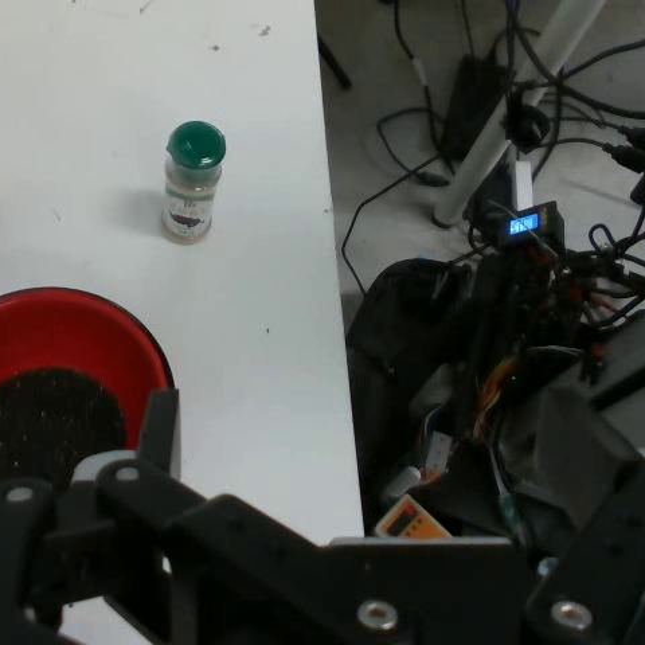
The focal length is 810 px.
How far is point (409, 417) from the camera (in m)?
0.97
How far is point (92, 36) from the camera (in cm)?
66.9
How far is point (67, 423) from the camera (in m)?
0.53
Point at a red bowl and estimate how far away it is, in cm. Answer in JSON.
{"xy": [27, 329], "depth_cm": 52.9}
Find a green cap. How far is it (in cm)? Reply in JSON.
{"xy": [196, 144], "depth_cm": 51.6}
